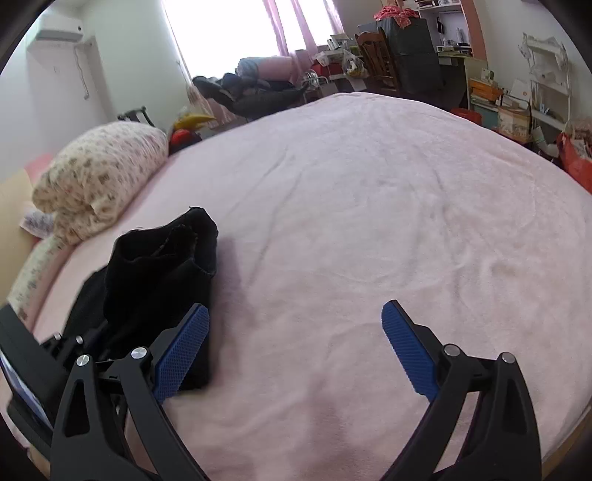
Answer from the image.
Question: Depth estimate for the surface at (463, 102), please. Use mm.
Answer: 1405 millimetres from the camera.

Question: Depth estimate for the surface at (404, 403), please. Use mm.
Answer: 114 millimetres from the camera.

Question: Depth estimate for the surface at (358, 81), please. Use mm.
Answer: 1613 millimetres from the camera.

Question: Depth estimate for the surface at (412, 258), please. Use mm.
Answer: 209 millimetres from the camera.

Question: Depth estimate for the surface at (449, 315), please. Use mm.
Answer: 152 millimetres from the camera.

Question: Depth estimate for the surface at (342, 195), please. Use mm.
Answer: 333 millimetres from the camera.

